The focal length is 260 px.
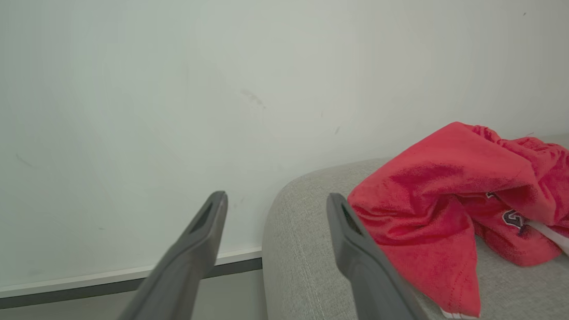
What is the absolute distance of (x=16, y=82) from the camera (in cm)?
38.1

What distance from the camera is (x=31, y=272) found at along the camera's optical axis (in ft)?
1.718

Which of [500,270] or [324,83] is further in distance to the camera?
[324,83]

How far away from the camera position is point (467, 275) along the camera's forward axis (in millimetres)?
168

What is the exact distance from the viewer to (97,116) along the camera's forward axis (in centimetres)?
42.6

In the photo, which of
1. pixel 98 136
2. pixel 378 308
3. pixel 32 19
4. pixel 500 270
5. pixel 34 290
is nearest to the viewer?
pixel 378 308

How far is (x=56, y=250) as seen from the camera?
1.684ft

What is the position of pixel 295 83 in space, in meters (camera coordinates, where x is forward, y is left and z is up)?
(0.469, -0.017, 0.137)

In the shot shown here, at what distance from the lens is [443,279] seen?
0.169 meters

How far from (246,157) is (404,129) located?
1.119 ft

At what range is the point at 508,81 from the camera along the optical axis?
0.538 metres

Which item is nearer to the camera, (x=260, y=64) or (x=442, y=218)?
(x=442, y=218)

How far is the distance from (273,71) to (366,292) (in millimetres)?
434

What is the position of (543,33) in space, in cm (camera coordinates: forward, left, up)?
(50.5, -51.4, 25.3)

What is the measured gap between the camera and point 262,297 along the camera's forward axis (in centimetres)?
56.6

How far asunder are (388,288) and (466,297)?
5.64 inches

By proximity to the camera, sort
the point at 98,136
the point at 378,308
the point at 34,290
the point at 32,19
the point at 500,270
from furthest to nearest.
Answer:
the point at 34,290
the point at 98,136
the point at 32,19
the point at 500,270
the point at 378,308

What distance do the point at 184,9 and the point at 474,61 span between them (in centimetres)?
53.7

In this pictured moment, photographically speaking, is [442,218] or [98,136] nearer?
[442,218]

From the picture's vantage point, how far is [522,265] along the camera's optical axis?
0.183m

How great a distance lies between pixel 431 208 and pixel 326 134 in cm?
33.2

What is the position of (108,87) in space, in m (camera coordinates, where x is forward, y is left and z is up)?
(0.413, 0.291, 0.120)

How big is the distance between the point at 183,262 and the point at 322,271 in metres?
0.188
